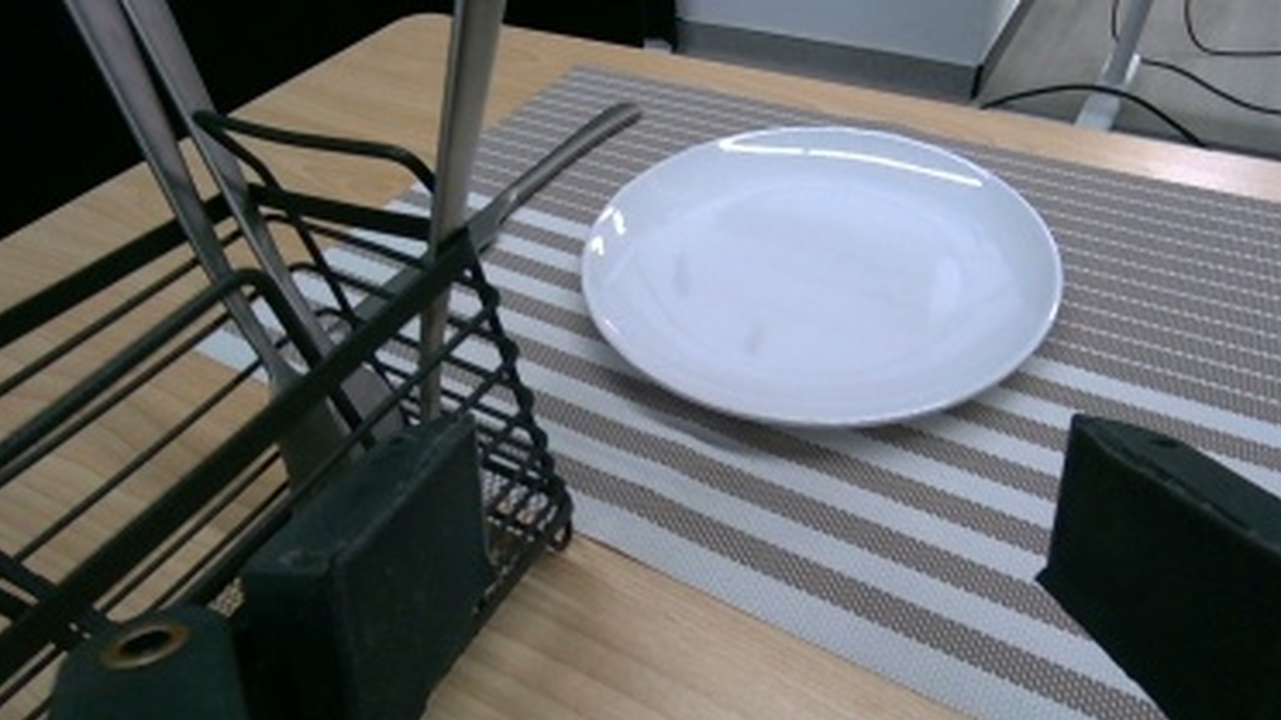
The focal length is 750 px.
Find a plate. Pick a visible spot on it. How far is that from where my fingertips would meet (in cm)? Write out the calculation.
Where the fingertips would meet: at (760, 456), depth ≈ 11.2 cm
Plate: at (824, 266), depth ≈ 33.6 cm
Forward = object depth - fingertip depth = 33.6 - 11.2 = 22.4 cm
Right of the fingertips ≈ 4.7 cm
Down from the fingertips ≈ -7.2 cm
Straight-line distance = √(forward² + right² + down²) = √(22.4² + 4.7² + (-7.2)²) = 24.0 cm
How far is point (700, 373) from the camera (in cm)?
28.8
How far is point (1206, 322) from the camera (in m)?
0.302
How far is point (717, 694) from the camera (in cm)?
21.8
